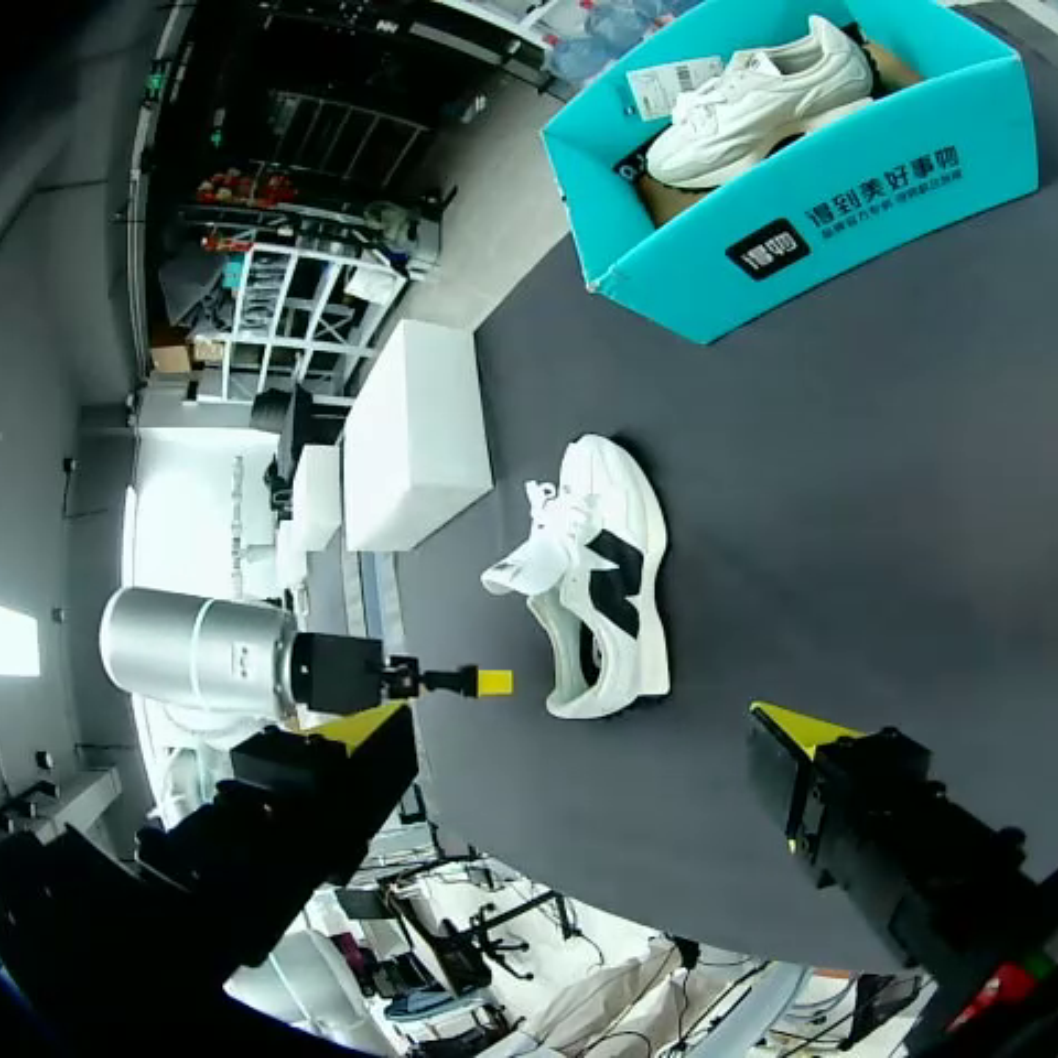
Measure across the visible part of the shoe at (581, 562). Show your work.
Physical span ≈ 24.6 cm
Edge pixels: (540, 483), (650, 695)
Span in the image = √((650 − 540)² + (695 − 483)²) = 239 px
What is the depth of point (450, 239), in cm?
263.5
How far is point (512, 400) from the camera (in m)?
0.66
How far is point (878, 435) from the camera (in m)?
0.30
